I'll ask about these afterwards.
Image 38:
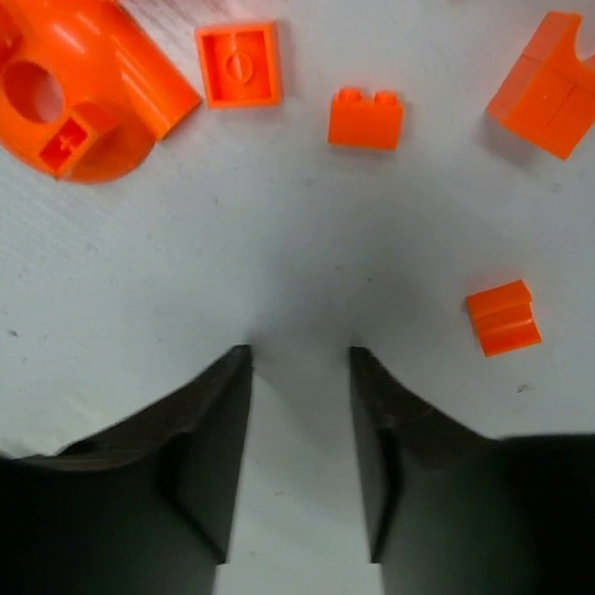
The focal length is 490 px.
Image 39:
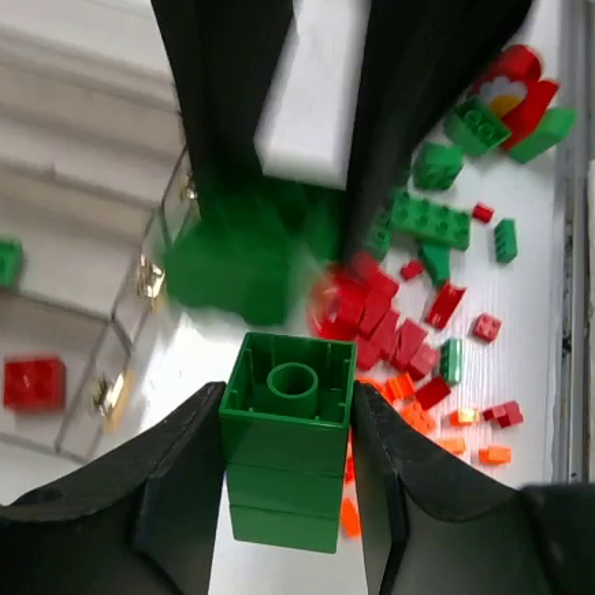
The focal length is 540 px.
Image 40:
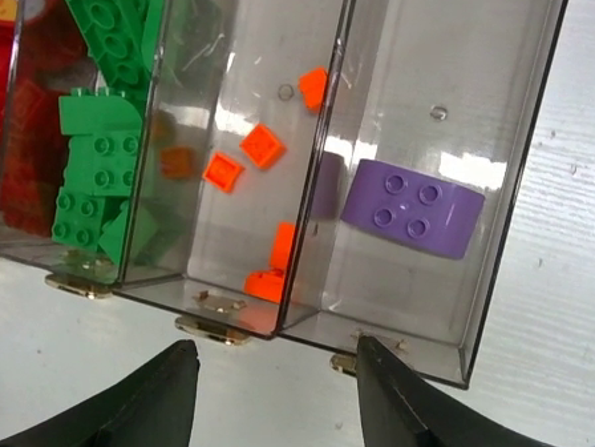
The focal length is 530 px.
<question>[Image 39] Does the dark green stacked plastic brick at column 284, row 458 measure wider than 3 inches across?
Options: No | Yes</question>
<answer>No</answer>
